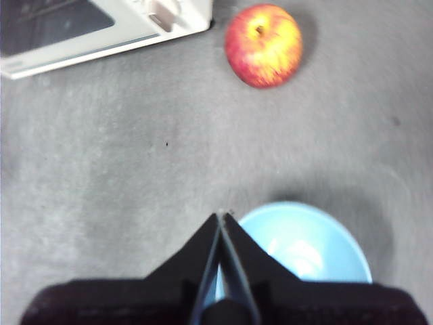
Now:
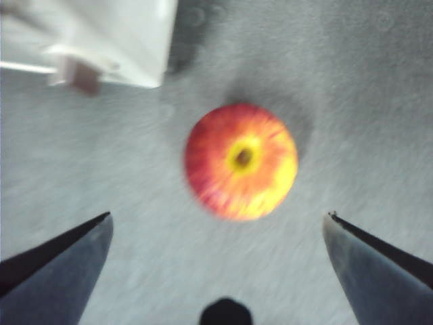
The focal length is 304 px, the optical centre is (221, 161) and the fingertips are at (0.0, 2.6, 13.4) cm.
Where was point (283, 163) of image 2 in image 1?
[284, 23]
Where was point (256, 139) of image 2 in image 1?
[264, 17]
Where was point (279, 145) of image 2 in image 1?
[279, 14]
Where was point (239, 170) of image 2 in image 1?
[257, 37]
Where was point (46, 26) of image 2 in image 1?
out of view
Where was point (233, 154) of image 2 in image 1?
[251, 30]
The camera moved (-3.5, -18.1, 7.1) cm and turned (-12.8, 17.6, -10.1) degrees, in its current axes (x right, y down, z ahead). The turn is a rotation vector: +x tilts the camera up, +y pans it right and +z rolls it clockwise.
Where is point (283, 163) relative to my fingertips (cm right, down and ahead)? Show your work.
Same point in image 1: (284, 23)
Lens distortion: small
With the camera's turn undone = (284, 23) rotated by (12.8, -17.6, 10.1) degrees = (224, -57)
Shift in y = -57 - 163 = -220 px
Pixels from centre = -57 - 161 = -218 px
Depth = (focal length × move down - pixels from centre × move ahead) / shift = (304 × (-18.1) - (-218) × 7.1) / (-220) = (-5502.4 - (-1547.8)) / (-220) = -3954.6 / (-220) = 18.0 cm
Right of the camera = (x - centre x) × depth / focal length = (283 - 221) × 18.0 / 304 = 3.7 cm
Down from the camera = (y - centre y) × depth / focal length = (163 - 161) × 18.0 / 304 = 0.1 cm
Offset = (right, down, depth) - fingertips = (3.7, 0.1, 18.0) - (0.0, 2.6, 13.4) = (3.7, -2.5, 4.6) cm
Is that point where the fingertips would close? no
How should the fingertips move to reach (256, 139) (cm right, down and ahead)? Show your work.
Same point in image 1: (264, 17)
Lens distortion: small
With the camera's turn undone = (264, 17) rotated by (12.8, -17.6, 10.1) degrees = (204, -73)
Shift in y = -73 - 139 = -212 px
Pixels from centre = -73 - 161 = -234 px
Depth = (focal length × move down - pixels from centre × move ahead) / shift = (304 × (-18.1) - (-234) × 7.1) / (-212) = (-5502.4 - (-1661.4)) / (-212) = -3841 / (-212) = 18.1 cm
Right of the camera = (x - centre x) × depth / focal length = (256 - 221) × 18.1 / 304 = 2.1 cm
Down from the camera = (y - centre y) × depth / focal length = (139 - 161) × 18.1 / 304 = -1.3 cm
Offset = (right, down, depth) - fingertips = (2.1, -1.3, 18.1) - (0.0, 2.6, 13.4) = (2.1, -3.9, 4.7) cm
Is that point where the fingertips would close? no
